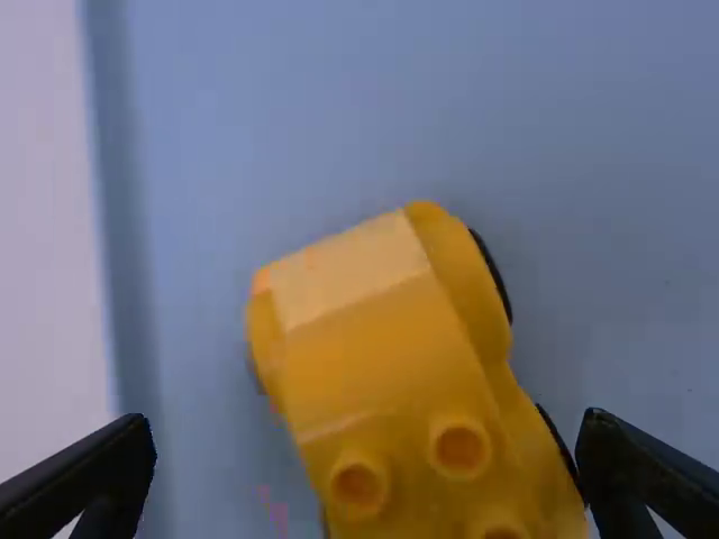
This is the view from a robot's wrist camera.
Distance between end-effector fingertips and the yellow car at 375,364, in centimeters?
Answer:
Approx. 2.3cm.
